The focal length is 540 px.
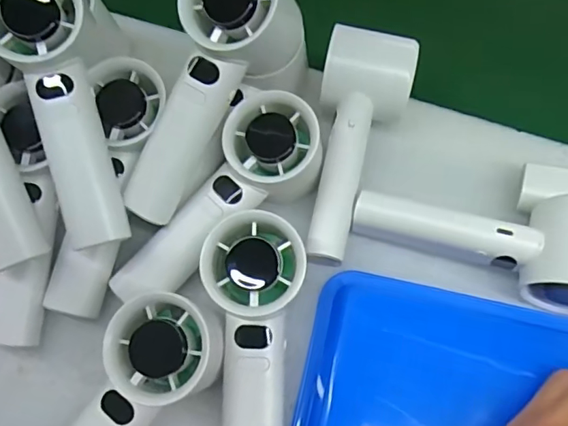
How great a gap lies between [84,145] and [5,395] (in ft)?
0.536

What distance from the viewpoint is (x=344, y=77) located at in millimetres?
345

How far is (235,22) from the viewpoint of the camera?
0.956 feet

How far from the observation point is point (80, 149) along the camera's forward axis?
0.300 meters

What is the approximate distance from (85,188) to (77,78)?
0.065 metres

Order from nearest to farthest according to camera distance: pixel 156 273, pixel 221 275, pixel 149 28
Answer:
pixel 221 275
pixel 156 273
pixel 149 28

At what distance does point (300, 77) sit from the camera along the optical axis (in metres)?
0.373

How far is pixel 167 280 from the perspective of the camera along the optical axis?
1.072 feet

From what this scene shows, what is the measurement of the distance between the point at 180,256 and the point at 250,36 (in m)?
0.136

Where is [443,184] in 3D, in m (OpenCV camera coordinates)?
(0.107, -0.019, 0.360)

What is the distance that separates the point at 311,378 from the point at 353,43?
0.211 meters

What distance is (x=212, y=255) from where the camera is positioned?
296mm

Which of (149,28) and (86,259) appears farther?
(149,28)

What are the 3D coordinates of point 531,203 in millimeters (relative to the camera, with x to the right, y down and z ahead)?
(156, -6, 336)

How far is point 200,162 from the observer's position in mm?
327

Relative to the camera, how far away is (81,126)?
11.91 inches

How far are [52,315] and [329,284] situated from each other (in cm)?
17.6

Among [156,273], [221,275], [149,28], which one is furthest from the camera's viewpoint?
[149,28]

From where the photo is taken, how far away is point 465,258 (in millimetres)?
335

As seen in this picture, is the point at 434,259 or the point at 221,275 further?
the point at 434,259

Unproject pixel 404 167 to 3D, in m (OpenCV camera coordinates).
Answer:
(0.082, -0.031, 0.364)
